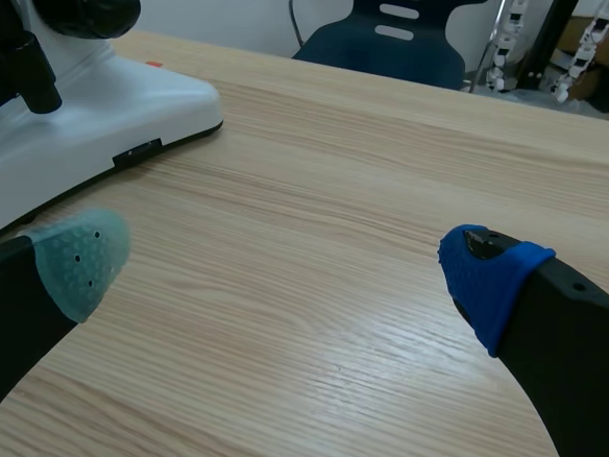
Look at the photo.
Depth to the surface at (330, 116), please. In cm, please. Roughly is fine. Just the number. 41
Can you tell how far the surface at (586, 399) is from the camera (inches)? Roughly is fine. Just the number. 3
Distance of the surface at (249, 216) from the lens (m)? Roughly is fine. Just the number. 0.33
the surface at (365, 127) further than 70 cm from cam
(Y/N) N
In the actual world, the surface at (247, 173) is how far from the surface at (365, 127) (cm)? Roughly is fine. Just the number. 13
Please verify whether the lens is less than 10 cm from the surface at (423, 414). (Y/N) N
